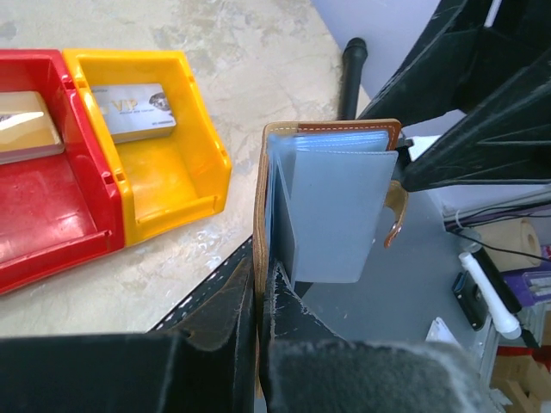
Query: Work out whether pixel <425, 318> or pixel <362, 154> is the more distant one.
Result: Pixel <425, 318>.
Query: Pixel <57, 259> farther than pixel <334, 231> by? Round it.
Result: 9 cm.
Query: Check whether the distance from the camera to pixel <247, 277> exceeds 20 cm.
Result: No.
Query: Check: pixel <432, 263> nearer than 100 cm to camera?
Result: Yes.
Query: Estimate depth: pixel <5, 201>. Round it.
Result: 30 cm.
